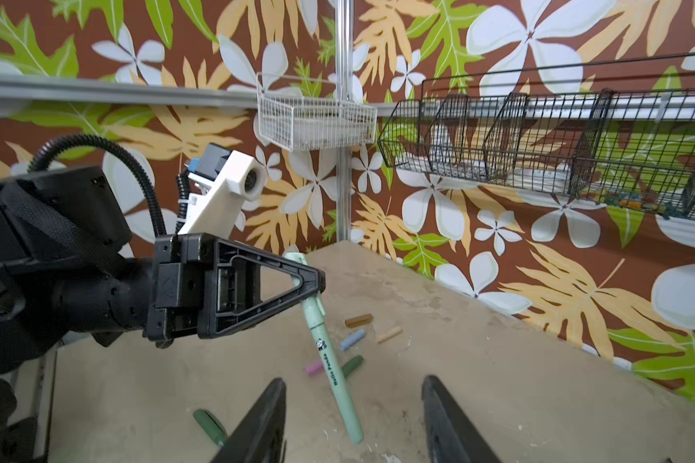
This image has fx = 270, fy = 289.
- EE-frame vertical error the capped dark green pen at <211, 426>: 0.282 m down
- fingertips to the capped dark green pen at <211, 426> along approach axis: 0.154 m
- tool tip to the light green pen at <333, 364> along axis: 0.077 m
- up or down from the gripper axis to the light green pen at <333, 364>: Down
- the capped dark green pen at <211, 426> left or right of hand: Left
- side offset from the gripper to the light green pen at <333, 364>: 0.012 m to the left
